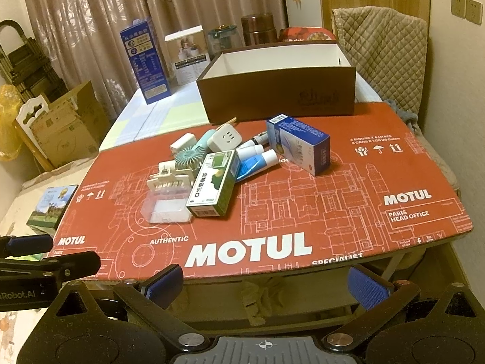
Taking its longest dimension, the carton at (300,143) measures about 0.129 m.
The distance from the camera to the green box at (212,184) is 0.380 m.
In this image, the depth of the quilted chair at (381,60) is roughly 0.795 m.
Relative to the camera, the carton at (300,143) sits at a depth of 0.388 m.
